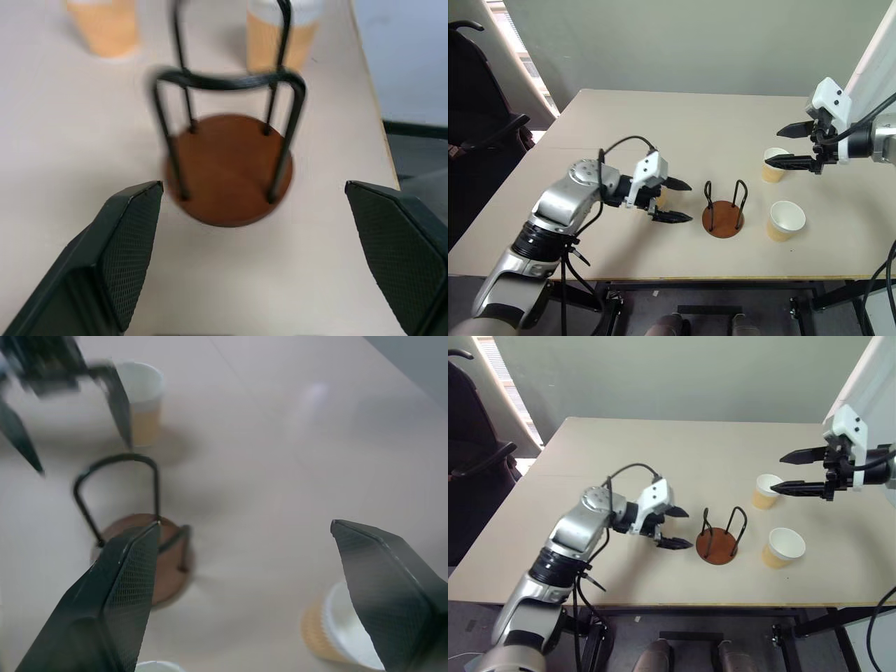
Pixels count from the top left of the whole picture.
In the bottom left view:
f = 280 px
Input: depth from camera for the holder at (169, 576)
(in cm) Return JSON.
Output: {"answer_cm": 28.4}
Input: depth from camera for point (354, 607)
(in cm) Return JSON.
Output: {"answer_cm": 8.5}
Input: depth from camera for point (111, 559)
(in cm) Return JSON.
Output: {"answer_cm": 7.1}
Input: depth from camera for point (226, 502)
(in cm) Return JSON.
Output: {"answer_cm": 34.3}
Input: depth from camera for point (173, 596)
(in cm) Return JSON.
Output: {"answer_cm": 27.7}
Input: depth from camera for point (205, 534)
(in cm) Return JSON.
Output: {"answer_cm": 31.5}
